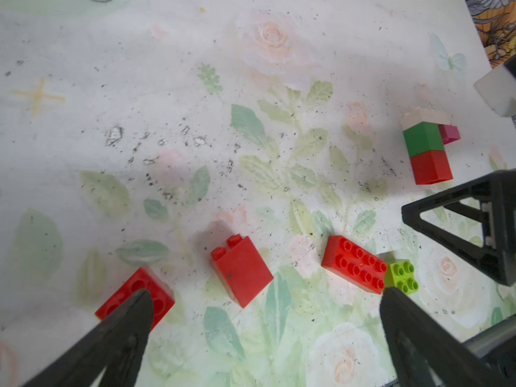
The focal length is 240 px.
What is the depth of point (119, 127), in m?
0.20
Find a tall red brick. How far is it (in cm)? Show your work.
Location: (240, 275)
Edges: (222, 282), (261, 257)
Span in pixels = sqrt((261 - 222)^2 + (282 - 257)^2) = 46 px
True span ≈ 3.4 cm
Distance = focal length * true span / span in pixels = 240 * 3.4 / 46 = 17.7 cm
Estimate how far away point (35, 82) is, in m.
0.19
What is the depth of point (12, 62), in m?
0.18
